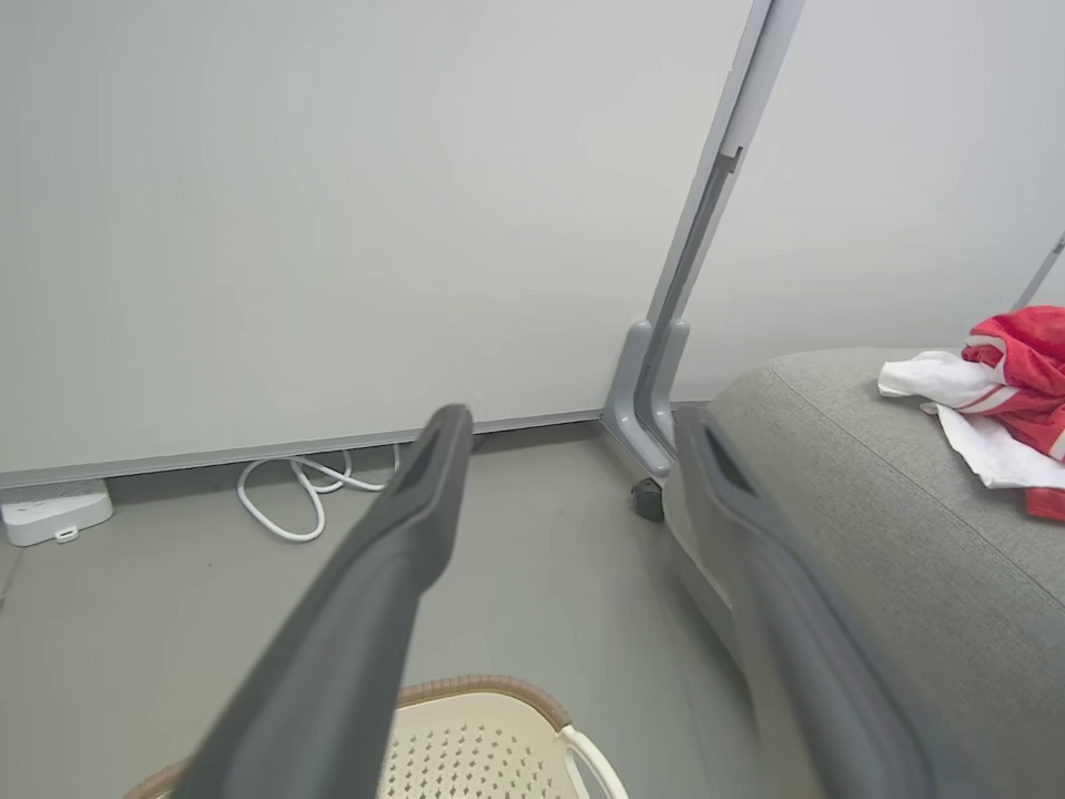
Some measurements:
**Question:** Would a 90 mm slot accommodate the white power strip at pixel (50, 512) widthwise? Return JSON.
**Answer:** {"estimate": true}

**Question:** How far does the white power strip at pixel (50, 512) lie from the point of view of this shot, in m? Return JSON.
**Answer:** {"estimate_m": 0.547}

